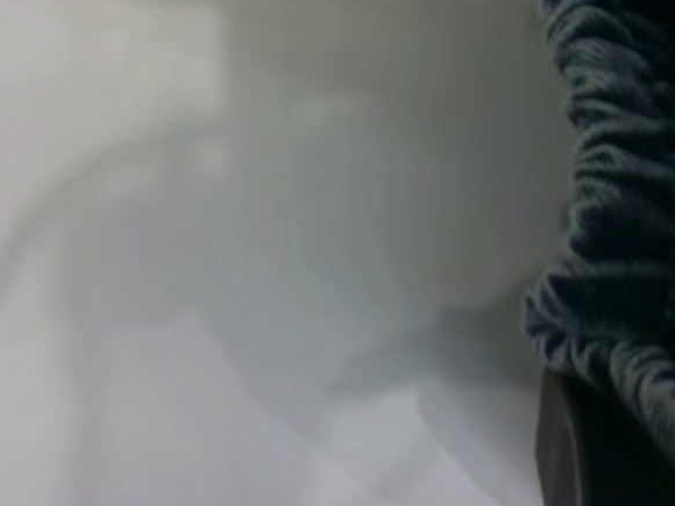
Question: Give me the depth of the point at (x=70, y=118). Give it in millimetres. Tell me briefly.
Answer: Looking through the camera, the point at (x=70, y=118) is about 138 mm away.

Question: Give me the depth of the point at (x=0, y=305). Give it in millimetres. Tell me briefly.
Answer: Looking through the camera, the point at (x=0, y=305) is about 142 mm away.

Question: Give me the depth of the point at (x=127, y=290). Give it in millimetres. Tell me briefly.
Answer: Looking through the camera, the point at (x=127, y=290) is about 145 mm away.

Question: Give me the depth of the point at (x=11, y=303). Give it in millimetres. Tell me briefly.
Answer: Looking through the camera, the point at (x=11, y=303) is about 142 mm away.

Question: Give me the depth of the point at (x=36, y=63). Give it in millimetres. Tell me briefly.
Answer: Looking through the camera, the point at (x=36, y=63) is about 135 mm away.

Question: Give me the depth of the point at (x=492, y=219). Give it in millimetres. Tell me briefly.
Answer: Looking through the camera, the point at (x=492, y=219) is about 154 mm away.

